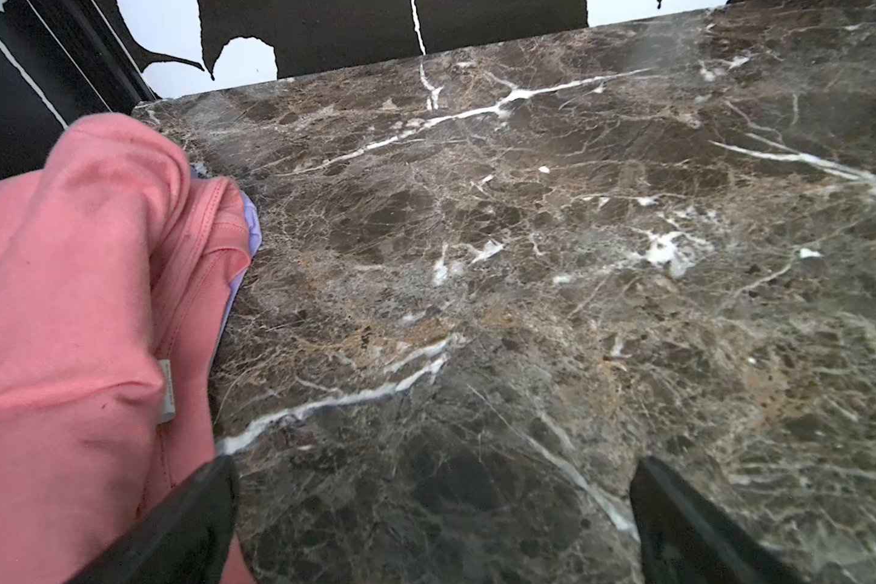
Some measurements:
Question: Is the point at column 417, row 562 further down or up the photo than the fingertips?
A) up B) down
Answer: B) down

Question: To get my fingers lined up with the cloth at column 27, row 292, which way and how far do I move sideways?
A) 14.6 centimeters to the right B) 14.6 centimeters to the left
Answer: B) 14.6 centimeters to the left

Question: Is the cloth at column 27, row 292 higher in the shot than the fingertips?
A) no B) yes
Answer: B) yes

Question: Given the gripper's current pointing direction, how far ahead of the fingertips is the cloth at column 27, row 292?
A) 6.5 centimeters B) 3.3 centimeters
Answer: A) 6.5 centimeters

